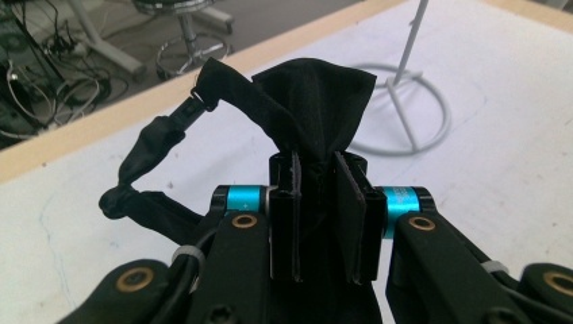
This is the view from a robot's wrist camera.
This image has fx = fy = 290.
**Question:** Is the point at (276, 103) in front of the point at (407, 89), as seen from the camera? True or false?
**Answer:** true

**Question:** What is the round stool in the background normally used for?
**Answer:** Sitting on.

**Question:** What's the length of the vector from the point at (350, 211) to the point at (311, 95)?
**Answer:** 1.4 inches or so.

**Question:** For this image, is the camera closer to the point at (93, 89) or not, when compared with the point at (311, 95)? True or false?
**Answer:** false

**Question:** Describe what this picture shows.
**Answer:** A robot gripper with two black jaws pinches a piece of black fabric with a strap above a white tabletop, with a white wire stand, a stool and cables behind it.

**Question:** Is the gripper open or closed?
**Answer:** It is closed on some fabric.

